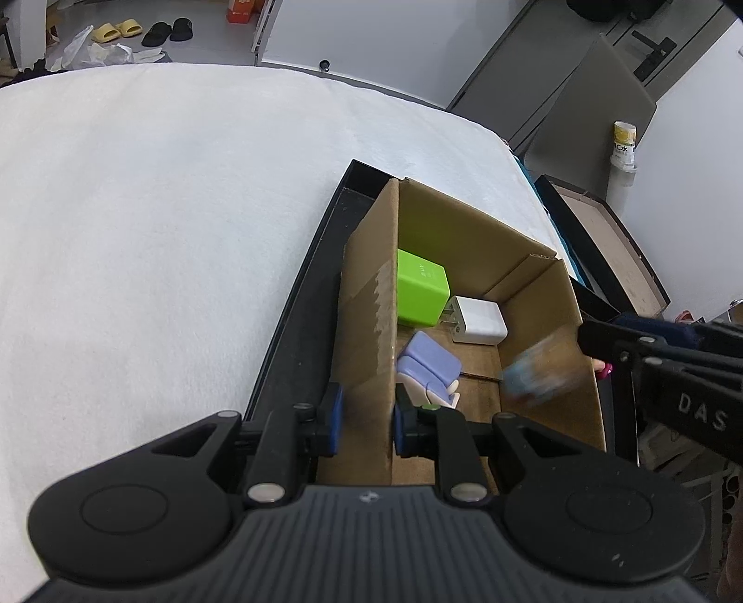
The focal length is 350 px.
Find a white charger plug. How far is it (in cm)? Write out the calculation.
Position in the image: (476, 321)
Edges: (473, 343), (477, 299)
Size in pixels = √((477 - 473)² + (343 - 299)²) = 44 px
True size ≈ 3.8 cm
Distance from the camera = focal length · true size / size in pixels = 350 · 3.8 / 44 = 30.2 cm
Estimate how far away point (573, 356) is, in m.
0.210
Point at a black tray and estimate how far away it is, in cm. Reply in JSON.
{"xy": [295, 371], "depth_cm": 22.3}
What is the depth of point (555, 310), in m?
0.238
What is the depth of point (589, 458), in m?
0.062
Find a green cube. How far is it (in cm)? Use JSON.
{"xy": [421, 279], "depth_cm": 22.8}
